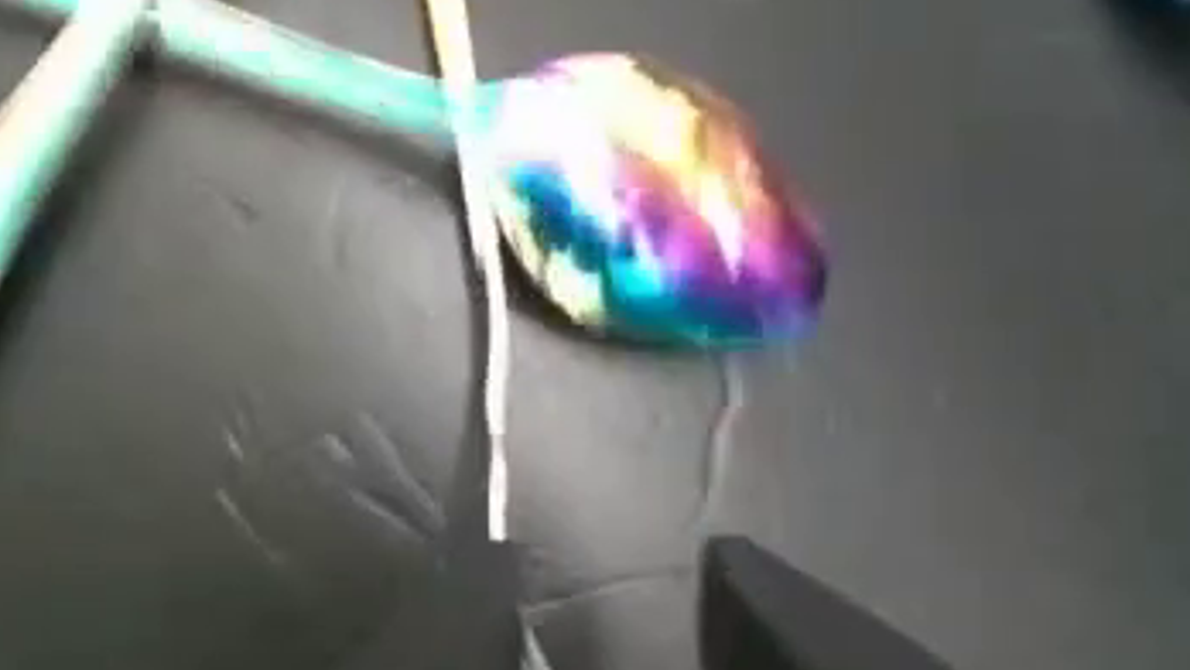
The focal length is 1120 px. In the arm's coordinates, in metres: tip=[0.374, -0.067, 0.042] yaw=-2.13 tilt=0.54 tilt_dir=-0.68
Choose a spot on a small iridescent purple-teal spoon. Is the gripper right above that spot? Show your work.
Small iridescent purple-teal spoon: pixel (658, 213)
Spot straight below the gripper: (557, 591)
Gap right in the picture ≈ 0.011 m
Gap up in the picture ≈ 0.050 m
Picture right, in the arm's axes = (cos(yaw), sin(yaw)) = (cos(-2.13), sin(-2.13)) = (-0.531, -0.848)
Picture up, in the arm's axes = (-sin(yaw), cos(yaw)) = (0.848, -0.531)
Move = gap right × picture right + gap up × picture up = 0.011 × (-0.531, -0.848) + 0.050 × (0.848, -0.531) = (0.037, -0.036) m
Target = tip + move = (0.374, -0.067) + (0.037, -0.036) = (0.411, -0.103) m
Length of the move = √(0.037² + (-0.036)²) = 0.052 m
Lined up (within 0.02 m)? 0.052 ≥ 0.02, so no
